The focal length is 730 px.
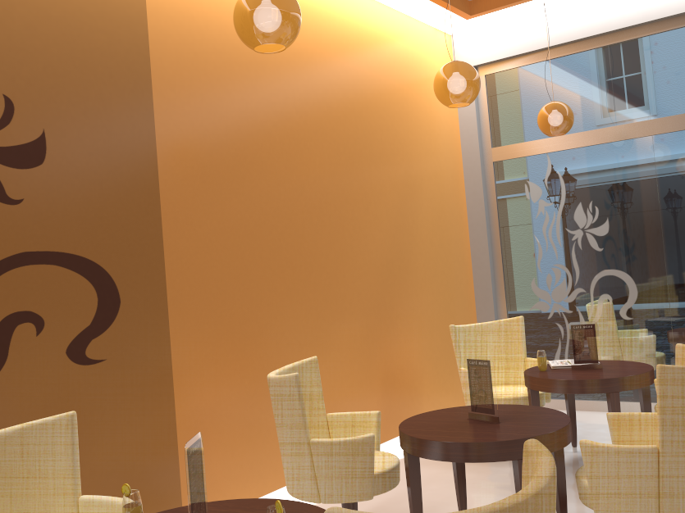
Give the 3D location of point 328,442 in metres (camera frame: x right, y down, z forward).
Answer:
(-0.07, 0.93, 3.66)

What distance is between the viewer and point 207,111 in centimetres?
462

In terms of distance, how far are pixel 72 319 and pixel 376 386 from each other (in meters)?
2.82

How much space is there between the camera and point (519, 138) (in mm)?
7232

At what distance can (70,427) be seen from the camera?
9.98 feet

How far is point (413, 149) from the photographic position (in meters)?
6.71

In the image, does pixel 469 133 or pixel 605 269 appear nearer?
pixel 605 269

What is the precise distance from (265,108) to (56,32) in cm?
161

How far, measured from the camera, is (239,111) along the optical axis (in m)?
4.85

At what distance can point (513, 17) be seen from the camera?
7.13 m

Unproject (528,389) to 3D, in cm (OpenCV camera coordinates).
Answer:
(131, 93, 512)

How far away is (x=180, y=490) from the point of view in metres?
4.22

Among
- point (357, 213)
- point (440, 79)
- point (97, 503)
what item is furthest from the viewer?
point (357, 213)

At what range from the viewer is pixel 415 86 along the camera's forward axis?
684 centimetres

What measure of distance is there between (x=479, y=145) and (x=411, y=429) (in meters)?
4.32

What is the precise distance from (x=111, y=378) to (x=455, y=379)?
392 centimetres

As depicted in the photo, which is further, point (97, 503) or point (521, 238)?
point (521, 238)

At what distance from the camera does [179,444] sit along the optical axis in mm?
4231

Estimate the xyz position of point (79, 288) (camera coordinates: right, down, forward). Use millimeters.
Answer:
(-1364, 163, 3778)

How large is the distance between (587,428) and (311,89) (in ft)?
12.1

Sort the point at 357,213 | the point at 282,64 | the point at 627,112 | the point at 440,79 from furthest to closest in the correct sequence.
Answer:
1. the point at 627,112
2. the point at 357,213
3. the point at 282,64
4. the point at 440,79

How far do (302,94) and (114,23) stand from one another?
167 centimetres

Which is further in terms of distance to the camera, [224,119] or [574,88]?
[574,88]
